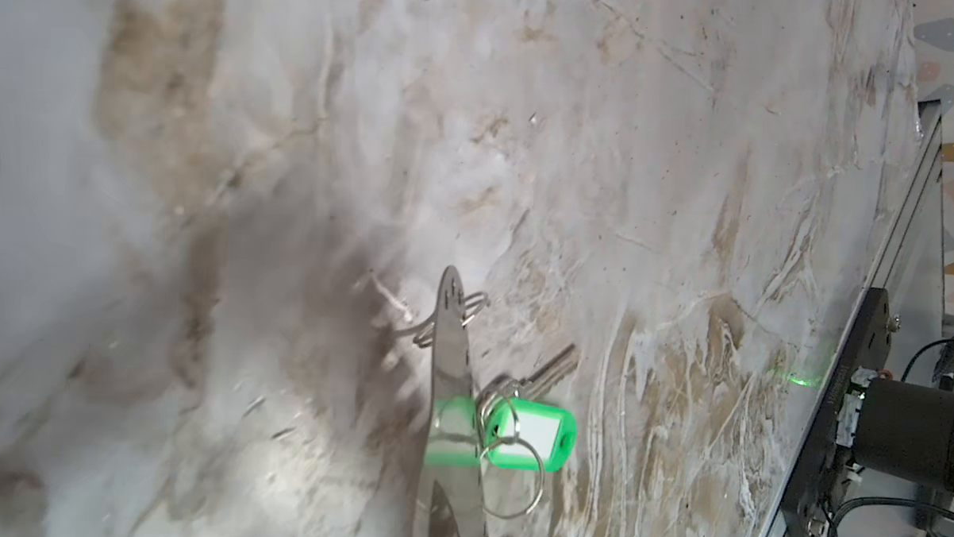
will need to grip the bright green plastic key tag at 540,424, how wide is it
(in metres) About 0.024 metres, judging by the image.
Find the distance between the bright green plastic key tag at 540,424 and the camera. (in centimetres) 18.6 centimetres, roughly.
